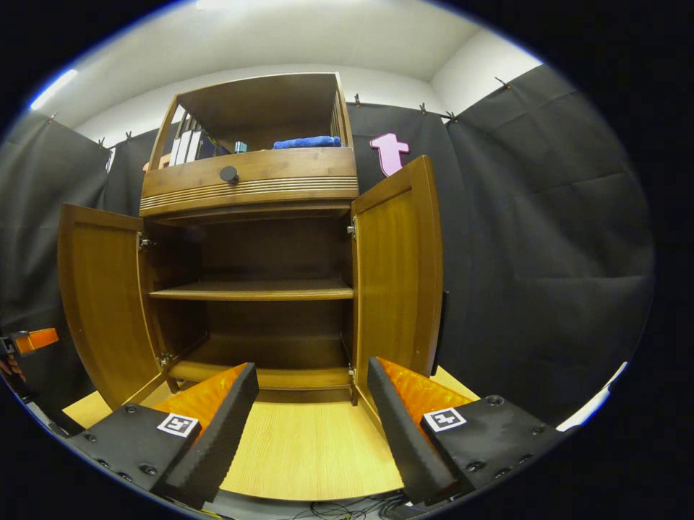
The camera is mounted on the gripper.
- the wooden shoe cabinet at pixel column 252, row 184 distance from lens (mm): 444
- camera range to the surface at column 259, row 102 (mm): 630
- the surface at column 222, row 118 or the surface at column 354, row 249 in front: surface at column 354, row 249
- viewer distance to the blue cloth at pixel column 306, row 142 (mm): 496
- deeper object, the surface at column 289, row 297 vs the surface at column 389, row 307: surface at column 289, row 297
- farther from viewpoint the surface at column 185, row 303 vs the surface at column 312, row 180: surface at column 185, row 303
